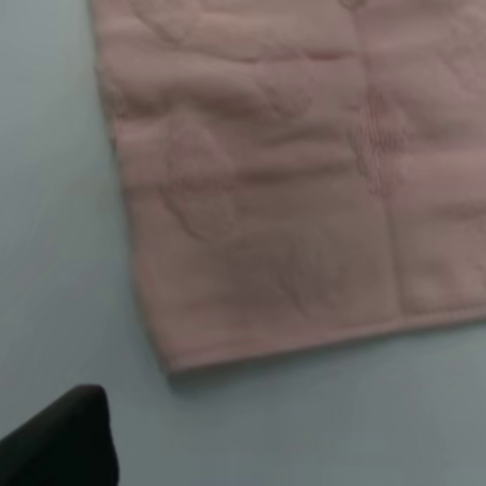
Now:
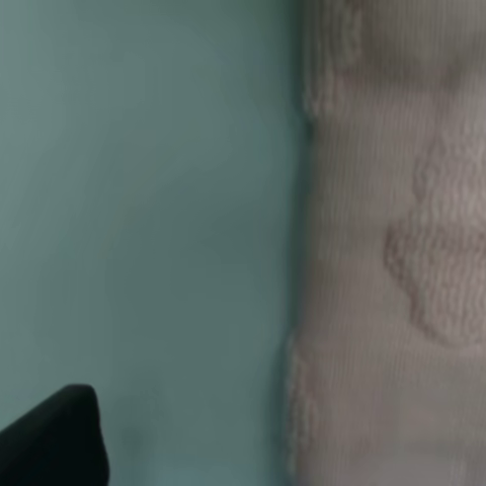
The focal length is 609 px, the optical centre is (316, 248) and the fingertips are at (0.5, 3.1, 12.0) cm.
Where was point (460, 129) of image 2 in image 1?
[180, 131]
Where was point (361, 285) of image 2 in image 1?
[154, 217]
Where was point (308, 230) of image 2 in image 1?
[123, 196]
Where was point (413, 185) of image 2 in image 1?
[164, 160]
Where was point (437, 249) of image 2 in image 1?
[186, 191]
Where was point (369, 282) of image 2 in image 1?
[158, 215]
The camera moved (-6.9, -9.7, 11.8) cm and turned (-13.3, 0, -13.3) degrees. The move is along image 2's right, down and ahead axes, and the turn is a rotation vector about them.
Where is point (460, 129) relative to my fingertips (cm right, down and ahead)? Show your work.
Same point in image 1: (180, 131)
Lens distortion: small
Without the rotation = (180, 131) rotated by (13.3, 0, 13.3) degrees = (219, -56)
Parallax in x = 219 - 460 = -241 px
Pixels from centre = 219 - 316 = -97 px
Depth = (focal length · move right - pixels from centre · move ahead) / parallax = (609 · (-6.9) - (-97) · 11.8) / (-241) = (-4202.1 - (-1144.6)) / (-241) = -3057.5 / (-241) = 12.7 cm
Right of the camera = (x - centre x) · depth / focal length = (460 - 316) · 12.7 / 609 = 3.0 cm
Down from the camera = (y - centre y) · depth / focal length = (129 - 248) · 12.7 / 609 = -2.5 cm
From the fingertips = (right, down, depth) - fingertips = (3.0, -2.5, 12.7) - (0.5, 3.1, 12.0) = (2.5, -5.6, 0.7) cm
If I closed now, would that point be between the fingertips? no
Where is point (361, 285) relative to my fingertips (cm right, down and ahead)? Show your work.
Same point in image 1: (154, 217)
Lens distortion: small
Without the rotation = (154, 217) rotated by (13.3, 0, 13.3) degrees = (175, 33)
Parallax in y = 33 - 285 = -252 px
Pixels from centre = 33 - 248 = -215 px
Depth = (focal length · move down - pixels from centre · move ahead) / parallax = (609 · (-9.7) - (-215) · 11.8) / (-252) = (-5907.3 - (-2537)) / (-252) = -3370.3 / (-252) = 13.4 cm
Right of the camera = (x - centre x) · depth / focal length = (361 - 316) · 13.4 / 609 = 1.0 cm
Down from the camera = (y - centre y) · depth / focal length = (285 - 248) · 13.4 / 609 = 0.8 cm
From the fingertips = (right, down, depth) - fingertips = (1.0, 0.8, 13.4) - (0.5, 3.1, 12.0) = (0.5, -2.3, 1.4) cm
If I closed now, would that point be between the fingertips? no
